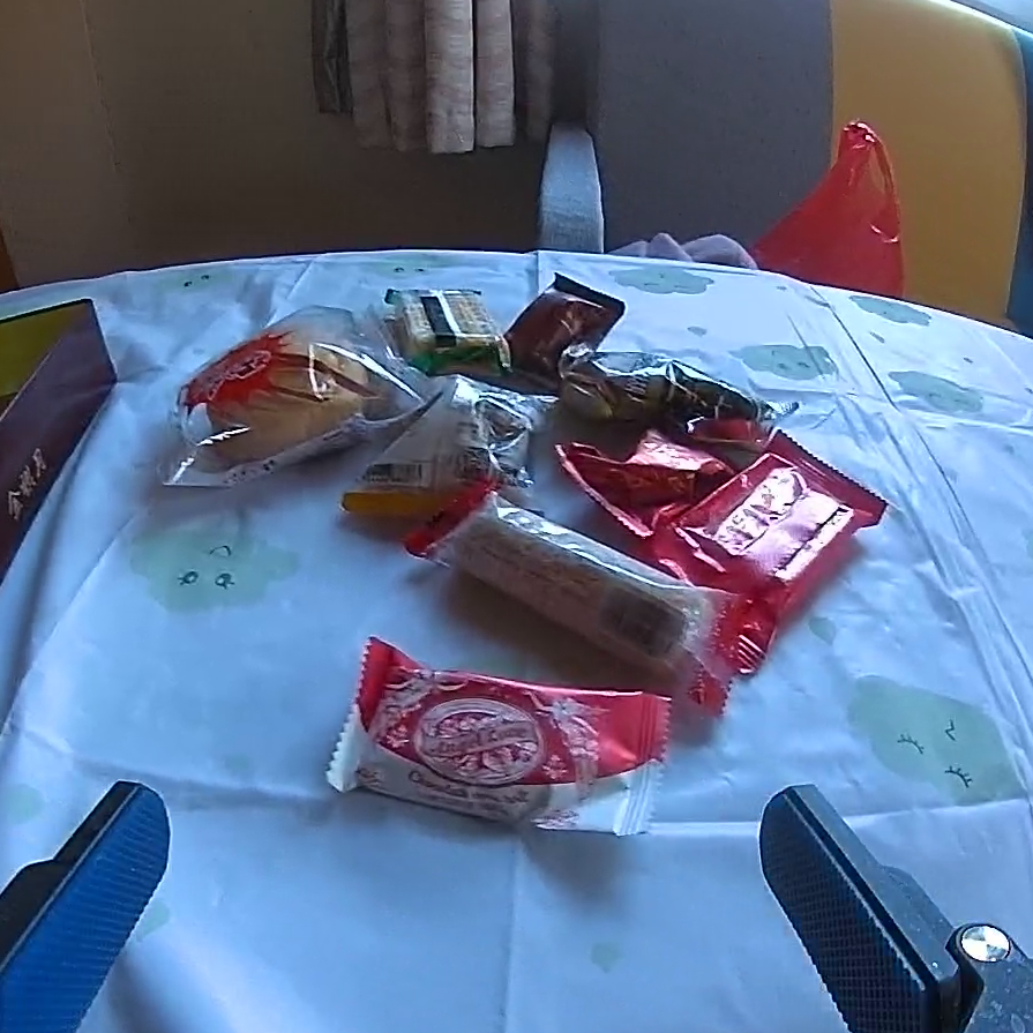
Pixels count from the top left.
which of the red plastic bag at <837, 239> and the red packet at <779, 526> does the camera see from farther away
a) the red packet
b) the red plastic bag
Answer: b)
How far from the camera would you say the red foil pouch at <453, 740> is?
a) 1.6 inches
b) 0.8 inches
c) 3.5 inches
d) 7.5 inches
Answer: d)
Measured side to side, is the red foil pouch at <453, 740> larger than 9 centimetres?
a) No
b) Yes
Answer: a)
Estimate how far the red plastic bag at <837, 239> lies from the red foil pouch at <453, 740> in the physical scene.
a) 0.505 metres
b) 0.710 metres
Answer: b)
